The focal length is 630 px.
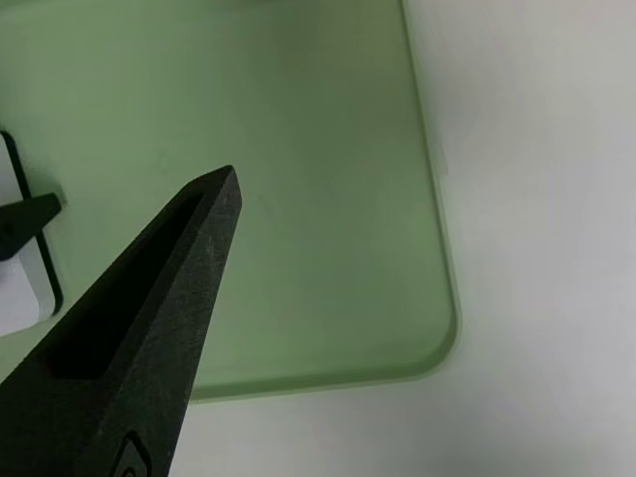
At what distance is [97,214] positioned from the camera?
16.71 inches

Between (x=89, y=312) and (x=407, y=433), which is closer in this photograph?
(x=89, y=312)

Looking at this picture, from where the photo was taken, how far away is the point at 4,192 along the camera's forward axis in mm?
416

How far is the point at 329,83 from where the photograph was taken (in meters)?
0.36

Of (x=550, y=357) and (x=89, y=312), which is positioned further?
(x=550, y=357)

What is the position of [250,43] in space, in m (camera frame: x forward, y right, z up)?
(0.379, -0.038, 0.116)

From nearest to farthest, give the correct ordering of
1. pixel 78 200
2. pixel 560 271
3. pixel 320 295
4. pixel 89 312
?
pixel 89 312
pixel 560 271
pixel 320 295
pixel 78 200

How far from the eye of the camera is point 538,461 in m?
0.34

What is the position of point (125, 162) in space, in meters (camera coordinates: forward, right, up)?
(0.414, -0.117, 0.048)

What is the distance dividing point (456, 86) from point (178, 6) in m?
0.18

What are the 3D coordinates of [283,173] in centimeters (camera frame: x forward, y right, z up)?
(37.9, -1.9, 3.8)

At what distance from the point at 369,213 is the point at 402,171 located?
0.101 ft

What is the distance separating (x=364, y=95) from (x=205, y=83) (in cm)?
9.9

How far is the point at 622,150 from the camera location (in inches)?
12.30

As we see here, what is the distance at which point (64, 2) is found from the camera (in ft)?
1.38

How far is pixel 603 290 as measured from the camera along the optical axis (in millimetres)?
322

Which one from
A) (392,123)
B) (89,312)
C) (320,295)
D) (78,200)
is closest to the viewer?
(89,312)

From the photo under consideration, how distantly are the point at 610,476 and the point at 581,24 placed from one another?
248 millimetres

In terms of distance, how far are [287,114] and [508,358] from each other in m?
0.19

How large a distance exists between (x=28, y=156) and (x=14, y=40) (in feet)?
0.25

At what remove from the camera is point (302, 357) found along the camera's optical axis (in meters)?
0.39

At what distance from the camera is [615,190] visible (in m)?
0.32
